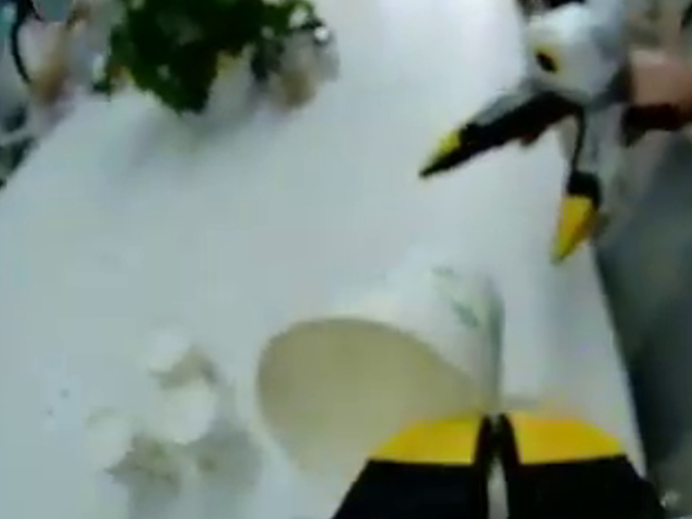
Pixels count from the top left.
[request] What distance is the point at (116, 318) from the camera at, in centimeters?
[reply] 54
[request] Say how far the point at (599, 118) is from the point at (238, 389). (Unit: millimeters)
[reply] 397
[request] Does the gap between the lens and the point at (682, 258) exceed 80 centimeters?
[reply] No
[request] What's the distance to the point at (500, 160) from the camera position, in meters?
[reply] 0.59
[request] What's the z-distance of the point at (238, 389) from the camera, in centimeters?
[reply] 44
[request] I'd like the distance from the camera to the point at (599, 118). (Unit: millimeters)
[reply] 293
